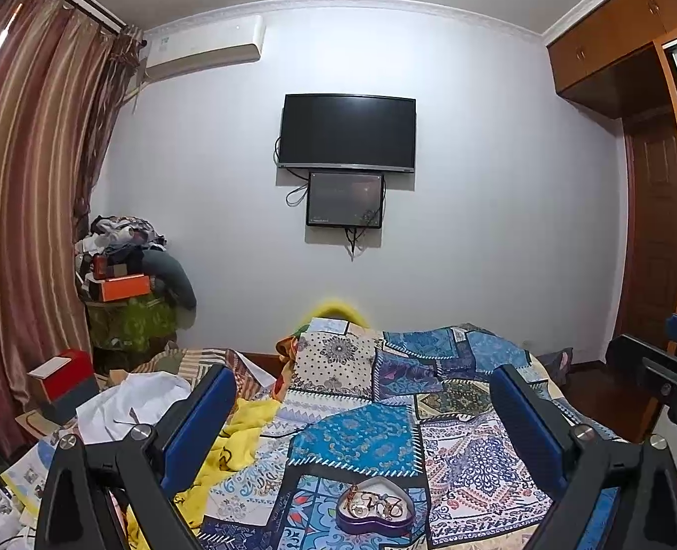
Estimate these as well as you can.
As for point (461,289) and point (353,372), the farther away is point (461,289).
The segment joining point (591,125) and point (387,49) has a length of 5.2 ft.
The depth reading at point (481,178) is 5.2 ft.
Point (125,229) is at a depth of 4.6 ft.
